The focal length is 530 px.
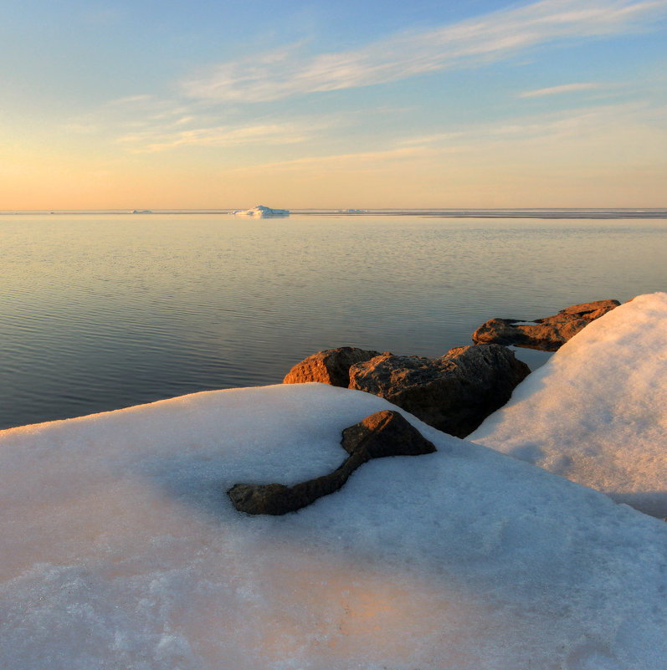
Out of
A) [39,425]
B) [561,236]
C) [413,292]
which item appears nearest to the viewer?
[39,425]

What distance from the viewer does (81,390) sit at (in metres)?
12.6

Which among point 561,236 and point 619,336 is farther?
point 561,236

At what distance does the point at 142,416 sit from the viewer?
704cm

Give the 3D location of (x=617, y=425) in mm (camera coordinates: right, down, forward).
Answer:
(4808, 1532, 9039)

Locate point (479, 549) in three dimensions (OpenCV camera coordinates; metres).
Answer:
(1.33, 1.95, 4.84)

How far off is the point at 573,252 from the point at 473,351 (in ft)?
127

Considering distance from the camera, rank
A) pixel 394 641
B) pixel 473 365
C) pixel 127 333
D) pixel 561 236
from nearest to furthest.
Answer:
pixel 394 641, pixel 473 365, pixel 127 333, pixel 561 236

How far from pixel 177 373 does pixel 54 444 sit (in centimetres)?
775

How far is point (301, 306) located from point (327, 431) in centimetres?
1567

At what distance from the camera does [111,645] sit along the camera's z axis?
361 centimetres

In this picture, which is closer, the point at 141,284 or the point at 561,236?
the point at 141,284

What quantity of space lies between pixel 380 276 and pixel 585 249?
84.0 ft

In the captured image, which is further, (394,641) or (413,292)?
(413,292)

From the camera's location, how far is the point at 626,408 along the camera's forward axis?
9.41 m

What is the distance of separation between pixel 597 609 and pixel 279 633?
2.53m

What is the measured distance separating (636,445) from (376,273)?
940 inches

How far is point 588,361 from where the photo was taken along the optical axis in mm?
10992

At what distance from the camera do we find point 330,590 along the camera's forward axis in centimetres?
421

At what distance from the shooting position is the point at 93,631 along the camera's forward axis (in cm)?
370

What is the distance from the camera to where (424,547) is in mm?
4820

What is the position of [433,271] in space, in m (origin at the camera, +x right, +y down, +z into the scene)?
(6.21, -3.94, 33.00)

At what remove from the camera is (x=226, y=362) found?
14.8 metres
